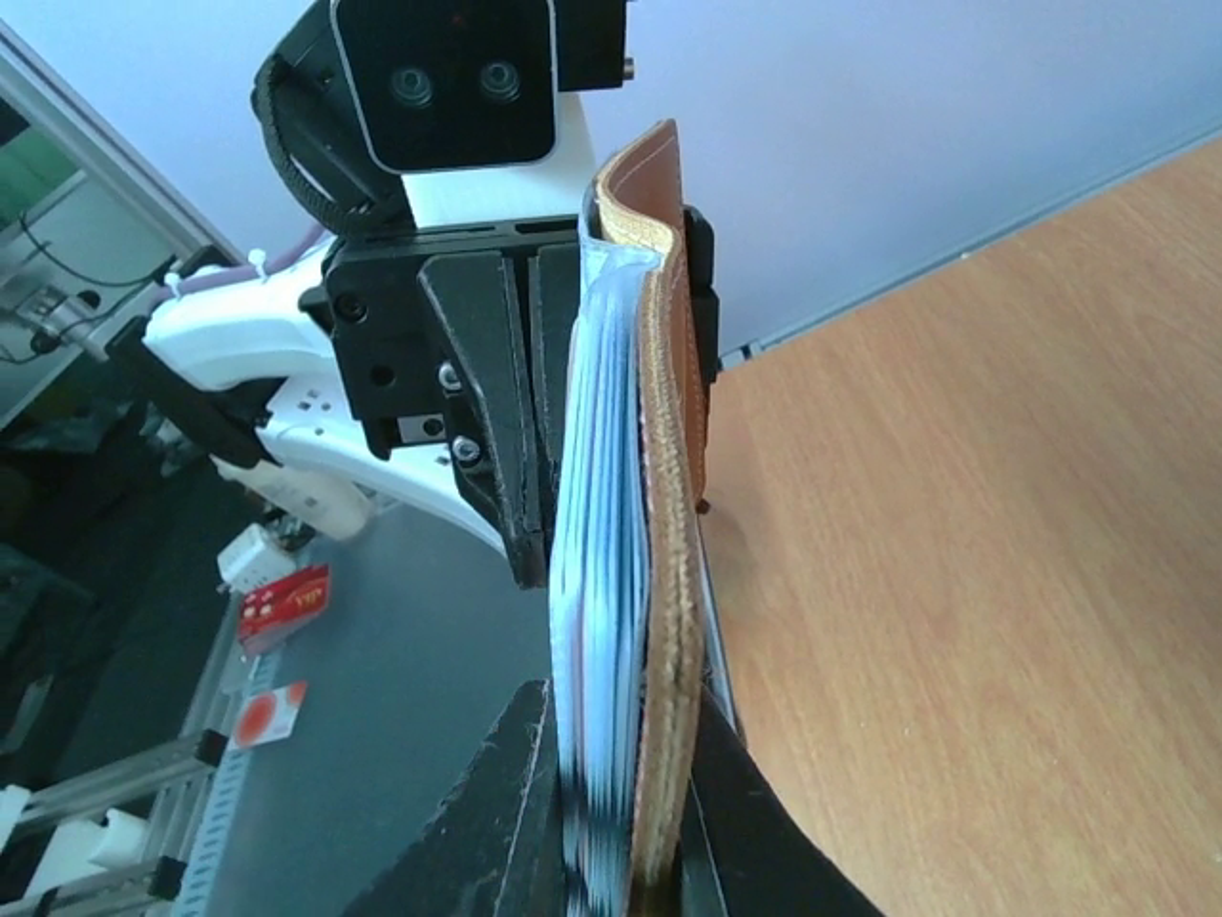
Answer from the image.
Judging from the image, the red-and-whitish credit card at (281, 606) is about 113 mm long.
